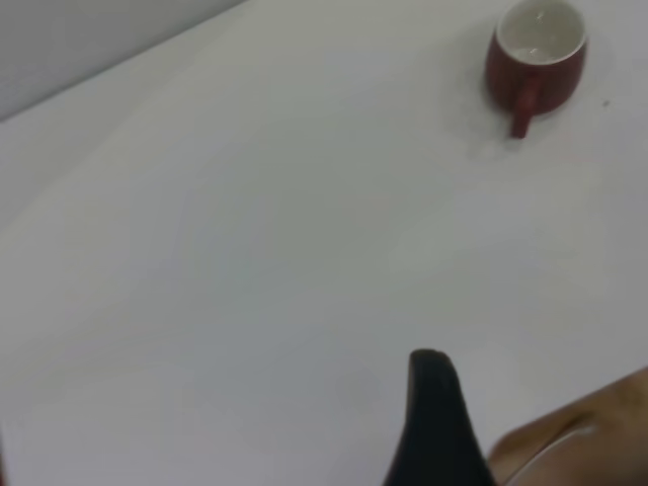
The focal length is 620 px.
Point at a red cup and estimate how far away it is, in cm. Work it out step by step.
Position in the image: (539, 46)
Edge pixels: (488, 56), (579, 79)
Size in pixels = √((579 − 488)² + (79 − 56)²) = 94 px
Real size ≈ 8.7 cm
Depth = focal length × real size / size in pixels = 620 × 8.7 / 94 = 57.4 cm
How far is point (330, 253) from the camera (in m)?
0.62
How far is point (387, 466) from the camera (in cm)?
8.6
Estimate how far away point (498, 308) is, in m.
0.58
